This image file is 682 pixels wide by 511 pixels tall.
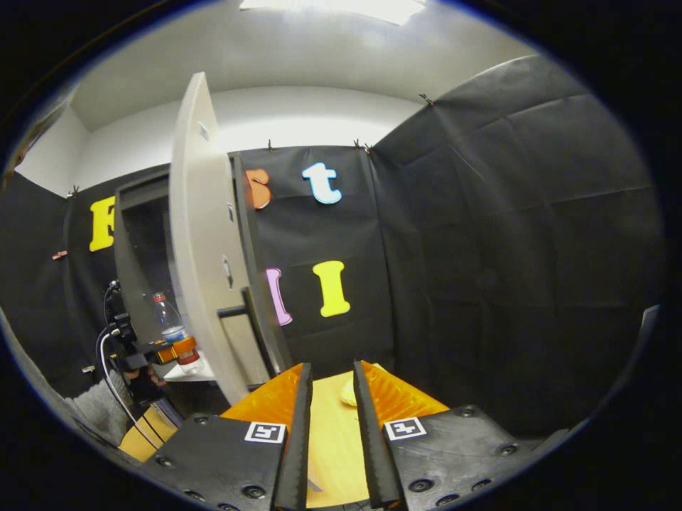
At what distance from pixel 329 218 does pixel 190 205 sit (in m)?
1.055

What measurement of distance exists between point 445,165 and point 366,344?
1104 mm

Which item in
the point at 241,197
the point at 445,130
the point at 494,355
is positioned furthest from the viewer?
the point at 445,130

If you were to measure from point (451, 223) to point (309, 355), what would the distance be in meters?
0.986

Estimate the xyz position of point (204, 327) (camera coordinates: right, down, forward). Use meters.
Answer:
(-0.100, 0.060, 0.137)

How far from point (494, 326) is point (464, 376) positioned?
32.7 cm

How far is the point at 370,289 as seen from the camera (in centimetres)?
122.3

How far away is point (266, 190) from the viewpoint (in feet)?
3.535

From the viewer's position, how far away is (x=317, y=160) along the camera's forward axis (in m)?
1.219

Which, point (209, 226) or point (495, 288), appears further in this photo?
point (495, 288)

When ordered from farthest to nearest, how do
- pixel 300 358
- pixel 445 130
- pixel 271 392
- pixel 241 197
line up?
pixel 300 358, pixel 445 130, pixel 241 197, pixel 271 392

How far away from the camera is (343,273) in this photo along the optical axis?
1179mm

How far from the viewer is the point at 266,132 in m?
1.168

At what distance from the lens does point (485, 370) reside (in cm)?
67.6

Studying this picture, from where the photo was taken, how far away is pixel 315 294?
3.650ft

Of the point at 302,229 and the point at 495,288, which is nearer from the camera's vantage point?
the point at 495,288

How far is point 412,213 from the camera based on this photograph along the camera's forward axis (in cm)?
107.4

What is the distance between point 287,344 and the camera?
3.394ft

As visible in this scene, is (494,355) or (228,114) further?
(228,114)

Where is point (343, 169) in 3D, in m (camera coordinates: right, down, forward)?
(0.021, -0.579, 1.267)

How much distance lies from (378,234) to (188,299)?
120.1 cm

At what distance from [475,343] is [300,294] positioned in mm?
849

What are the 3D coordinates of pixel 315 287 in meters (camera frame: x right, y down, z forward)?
(-0.125, 0.184, 1.119)
